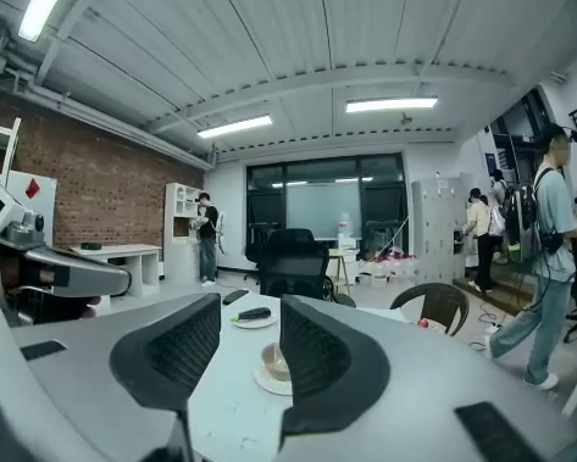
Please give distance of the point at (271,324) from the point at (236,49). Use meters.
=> ~2.4 m
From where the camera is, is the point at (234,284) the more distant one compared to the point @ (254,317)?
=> yep
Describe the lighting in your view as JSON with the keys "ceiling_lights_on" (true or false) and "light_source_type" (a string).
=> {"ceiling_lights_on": true, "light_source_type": "long ceiling light fixtures"}
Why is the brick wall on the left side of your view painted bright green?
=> It isn't green; it's reddish-brown.
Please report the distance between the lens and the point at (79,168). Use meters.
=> ~1.5 m
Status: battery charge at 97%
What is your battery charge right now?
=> My battery charge is at 97%.
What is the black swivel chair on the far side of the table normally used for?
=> It is normally used for sitting on, for example while working at a desk.
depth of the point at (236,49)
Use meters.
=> ~1.3 m
